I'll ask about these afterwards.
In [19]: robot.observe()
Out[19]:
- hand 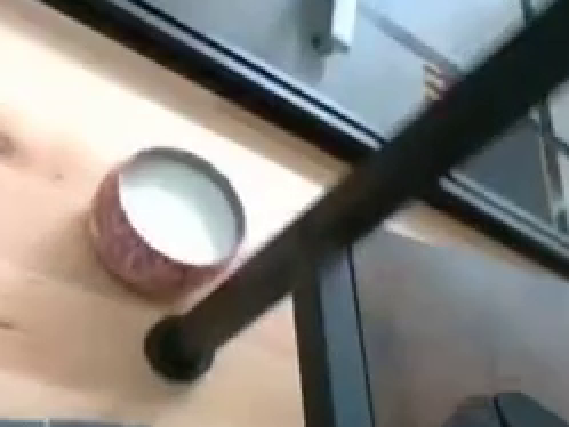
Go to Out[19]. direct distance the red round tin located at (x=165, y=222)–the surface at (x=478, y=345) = 139 millimeters.
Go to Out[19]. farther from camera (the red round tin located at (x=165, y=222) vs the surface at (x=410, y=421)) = The red round tin located at (x=165, y=222).
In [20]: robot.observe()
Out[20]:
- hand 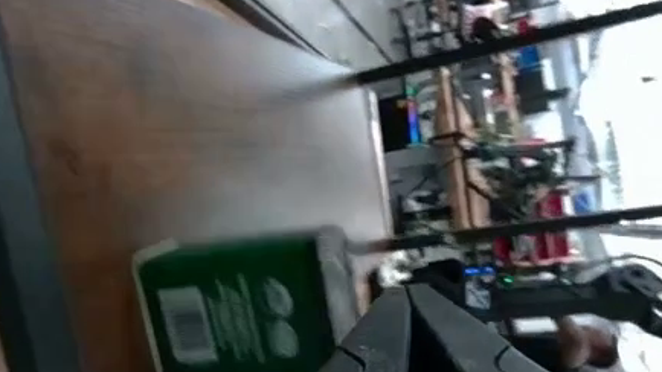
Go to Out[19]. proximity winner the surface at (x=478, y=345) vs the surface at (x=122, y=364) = The surface at (x=478, y=345).
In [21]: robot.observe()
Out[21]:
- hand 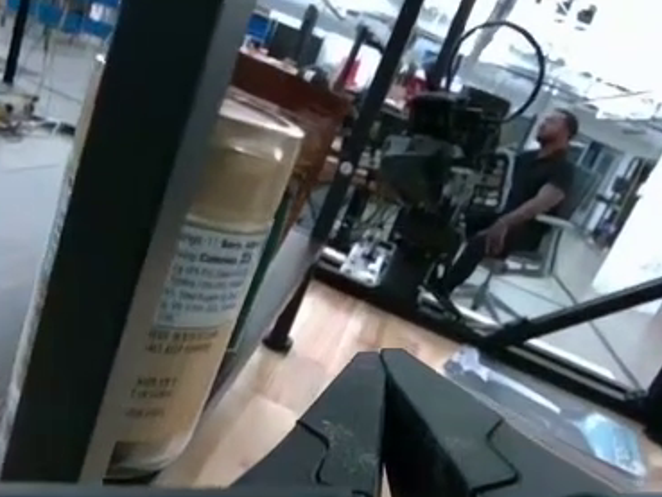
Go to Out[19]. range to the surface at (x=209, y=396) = 325 millimeters.
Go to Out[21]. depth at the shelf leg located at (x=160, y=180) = 89 millimeters.
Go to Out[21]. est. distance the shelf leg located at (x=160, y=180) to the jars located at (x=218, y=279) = 70 millimeters.
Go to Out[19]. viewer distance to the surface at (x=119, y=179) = 321 millimeters.
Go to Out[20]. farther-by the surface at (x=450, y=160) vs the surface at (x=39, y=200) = 2113 millimeters.
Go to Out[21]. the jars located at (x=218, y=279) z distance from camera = 156 millimeters.
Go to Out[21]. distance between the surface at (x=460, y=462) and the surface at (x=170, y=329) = 108 millimeters.
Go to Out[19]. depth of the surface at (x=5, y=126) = 341 millimeters.
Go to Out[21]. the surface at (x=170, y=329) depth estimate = 155 millimeters.
